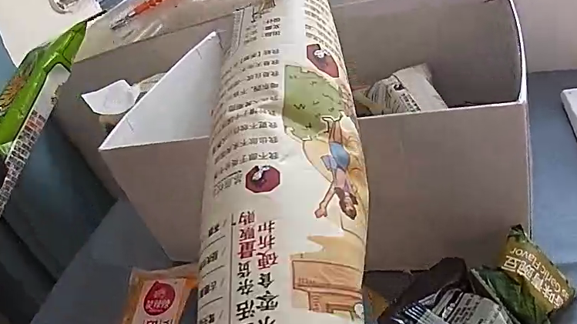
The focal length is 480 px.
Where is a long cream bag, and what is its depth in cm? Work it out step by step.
Position in the image: (290, 265)
Opposite edges: (199, 288), (362, 294)
Apparent span = sqrt((362 - 199)^2 + (294 - 288)^2) = 163 px
Actual span ≈ 3.3 cm
Distance from the camera = focal length * actual span / apparent span = 480 * 3.3 / 163 = 9.7 cm
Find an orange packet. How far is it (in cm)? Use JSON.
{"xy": [152, 311], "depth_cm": 31.1}
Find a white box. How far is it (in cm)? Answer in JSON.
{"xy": [437, 141], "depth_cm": 23.3}
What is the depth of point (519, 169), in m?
0.226
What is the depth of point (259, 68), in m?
0.127
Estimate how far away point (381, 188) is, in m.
0.264
